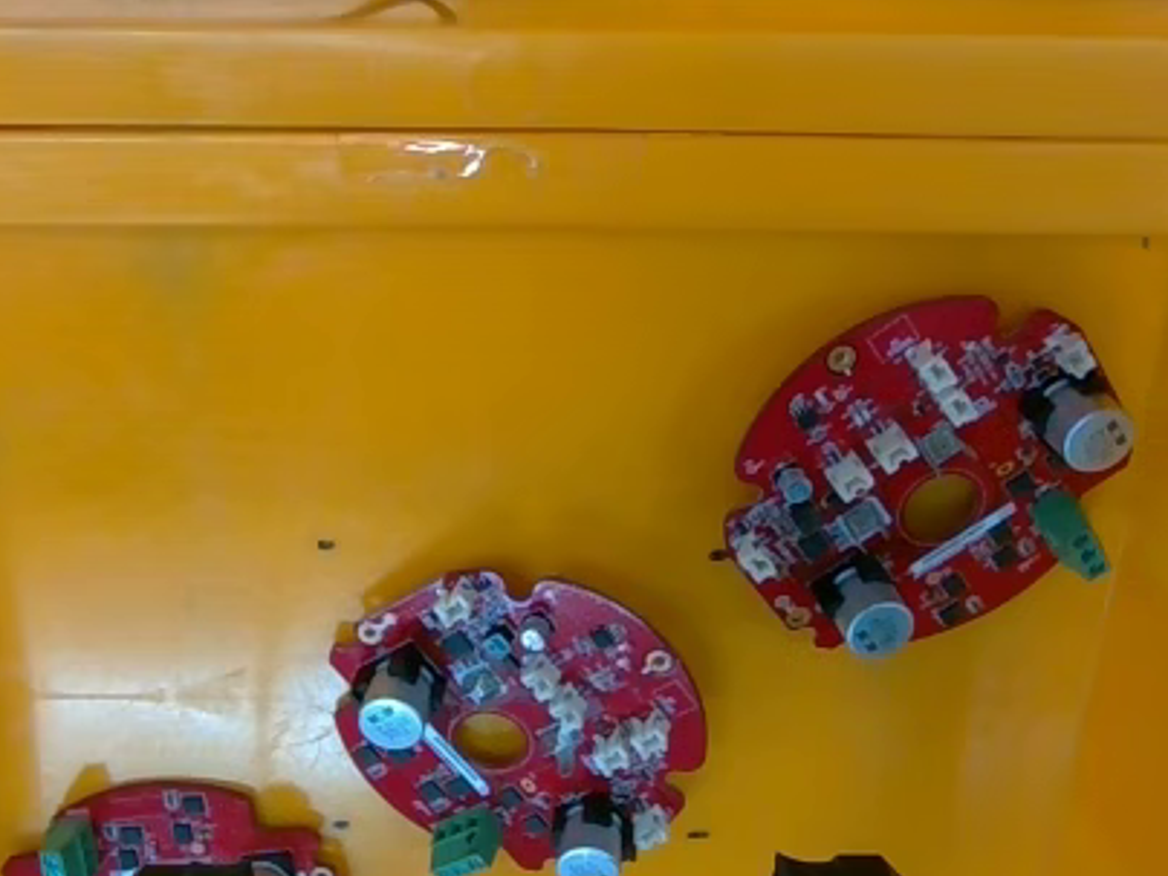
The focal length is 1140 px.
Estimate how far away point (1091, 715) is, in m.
0.291
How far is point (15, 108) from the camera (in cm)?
17.3
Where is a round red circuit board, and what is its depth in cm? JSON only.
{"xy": [565, 692], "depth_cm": 27.2}
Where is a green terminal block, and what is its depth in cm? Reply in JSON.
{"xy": [461, 845], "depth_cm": 28.8}
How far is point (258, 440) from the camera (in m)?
0.262
